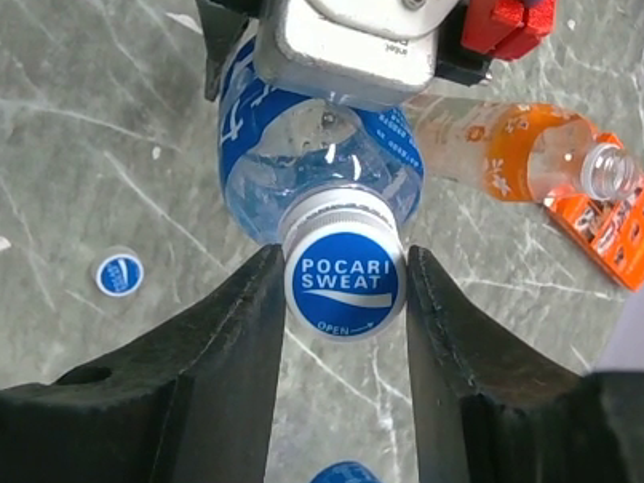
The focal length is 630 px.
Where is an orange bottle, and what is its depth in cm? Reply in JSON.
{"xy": [537, 154], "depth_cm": 34.4}
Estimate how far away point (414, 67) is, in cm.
15.4
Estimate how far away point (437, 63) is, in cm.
15.9
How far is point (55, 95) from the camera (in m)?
0.377
